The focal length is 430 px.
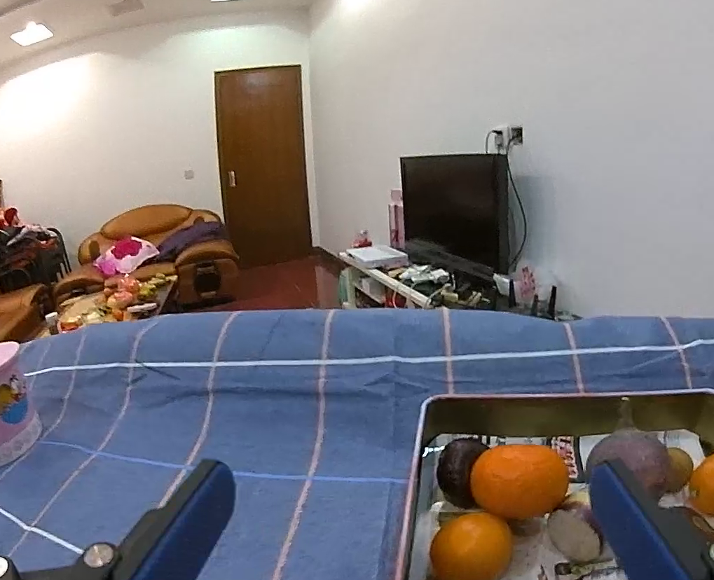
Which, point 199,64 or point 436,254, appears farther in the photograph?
point 199,64

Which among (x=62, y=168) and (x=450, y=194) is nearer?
(x=450, y=194)

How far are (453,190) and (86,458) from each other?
166.2 centimetres

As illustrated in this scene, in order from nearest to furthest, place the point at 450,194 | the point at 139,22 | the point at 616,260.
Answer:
the point at 616,260 → the point at 450,194 → the point at 139,22

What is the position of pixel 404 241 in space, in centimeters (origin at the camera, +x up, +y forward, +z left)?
(26.6, 231.6, -25.4)

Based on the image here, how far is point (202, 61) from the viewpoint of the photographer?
375.4cm

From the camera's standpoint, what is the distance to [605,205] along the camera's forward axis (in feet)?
3.816

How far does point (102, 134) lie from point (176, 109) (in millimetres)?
793

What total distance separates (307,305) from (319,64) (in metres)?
2.407

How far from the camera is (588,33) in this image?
1064 mm

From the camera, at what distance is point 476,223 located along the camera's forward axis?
63.64 inches

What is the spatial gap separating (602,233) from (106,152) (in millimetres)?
4254

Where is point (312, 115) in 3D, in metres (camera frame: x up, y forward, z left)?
(1.849, 4.269, 0.506)

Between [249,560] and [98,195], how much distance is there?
14.577 ft

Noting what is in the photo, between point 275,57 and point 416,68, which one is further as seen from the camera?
point 275,57

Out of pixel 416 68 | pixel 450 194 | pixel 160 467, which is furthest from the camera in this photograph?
pixel 416 68

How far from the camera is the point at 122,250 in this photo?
3204 millimetres

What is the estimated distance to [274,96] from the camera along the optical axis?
4.105 metres

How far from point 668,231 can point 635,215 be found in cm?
12.3

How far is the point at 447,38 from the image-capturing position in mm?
1821

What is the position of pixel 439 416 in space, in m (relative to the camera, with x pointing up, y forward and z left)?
(-0.075, 0.244, -0.049)

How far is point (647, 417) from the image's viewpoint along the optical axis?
0.721 ft

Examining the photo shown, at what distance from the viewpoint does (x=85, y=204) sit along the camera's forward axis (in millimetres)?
3625
